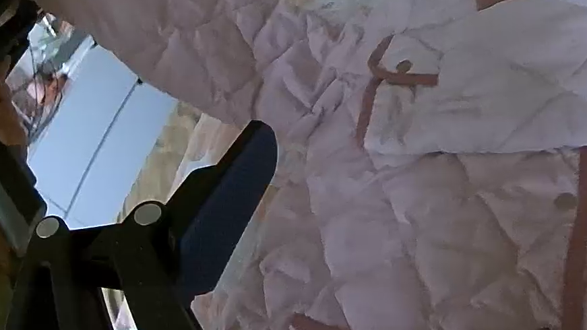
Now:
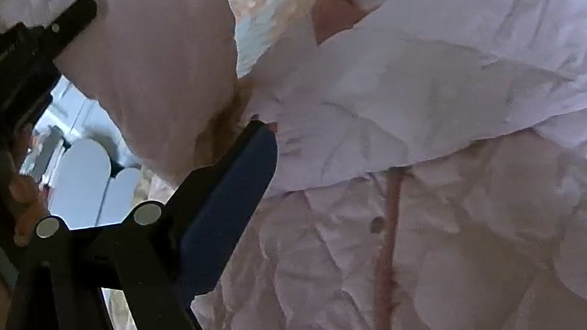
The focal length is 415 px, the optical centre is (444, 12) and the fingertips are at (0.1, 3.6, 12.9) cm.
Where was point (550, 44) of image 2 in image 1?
out of view
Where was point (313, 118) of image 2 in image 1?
[496, 79]
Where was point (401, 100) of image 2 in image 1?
out of view
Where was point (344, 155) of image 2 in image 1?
[544, 122]
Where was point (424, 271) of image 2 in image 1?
out of view
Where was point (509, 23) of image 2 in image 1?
out of view
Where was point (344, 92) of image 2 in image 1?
[540, 60]
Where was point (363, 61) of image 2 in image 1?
[564, 33]
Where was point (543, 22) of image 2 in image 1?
out of view
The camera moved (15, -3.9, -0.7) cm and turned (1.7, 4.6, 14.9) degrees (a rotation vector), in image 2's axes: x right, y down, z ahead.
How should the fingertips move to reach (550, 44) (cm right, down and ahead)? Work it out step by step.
In image 1: out of view, so can't triangulate
Estimated depth: about 26.9 cm
Right of the camera: about 7.0 cm
Down from the camera: about 2.2 cm
From the fingertips = (right, down, depth) - fingertips = (7.0, 2.2, 26.9) - (0.1, 3.6, 12.9) = (6.9, -1.4, 14.0) cm
Between the fingers? no
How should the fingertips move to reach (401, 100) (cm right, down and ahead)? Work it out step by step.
In image 1: out of view, so can't triangulate
Estimated depth: about 30.1 cm
Right of the camera: about -3.2 cm
Down from the camera: about 6.6 cm
From the fingertips = (right, down, depth) - fingertips = (-3.2, 6.6, 30.1) - (0.1, 3.6, 12.9) = (-3.3, 3.0, 17.2) cm
Between the fingers? no
